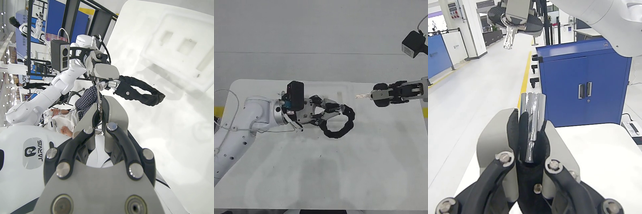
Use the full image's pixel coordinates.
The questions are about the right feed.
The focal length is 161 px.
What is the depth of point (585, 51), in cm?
102.6
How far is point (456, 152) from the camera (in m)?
1.62
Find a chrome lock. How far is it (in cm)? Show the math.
Pixel: (534, 106)
Edges: (529, 162), (533, 92)
Apparent span = sqrt((533 - 529)^2 + (162 - 92)^2) = 70 px
True span: about 5.0 cm
Distance from the camera = focal length * true span / apparent span = 161 * 5.0 / 70 = 11.5 cm
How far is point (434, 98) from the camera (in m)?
3.14
